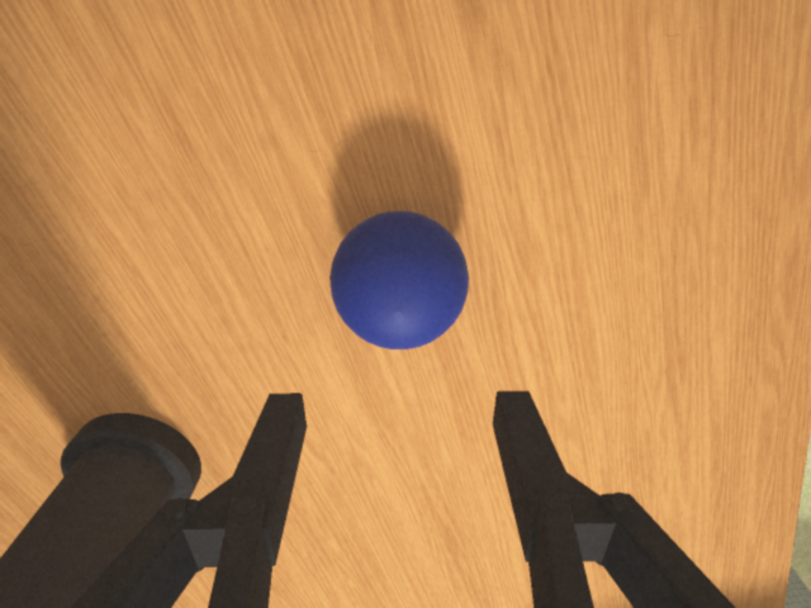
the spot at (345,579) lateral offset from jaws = Left 5.0 cm
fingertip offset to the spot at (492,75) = Right 4.5 cm / up 8.0 cm / forward 14.0 cm
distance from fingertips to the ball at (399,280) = 7.2 cm
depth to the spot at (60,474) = 35.2 cm
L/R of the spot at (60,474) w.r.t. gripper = Left
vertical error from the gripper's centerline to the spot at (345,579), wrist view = Down 32.3 cm
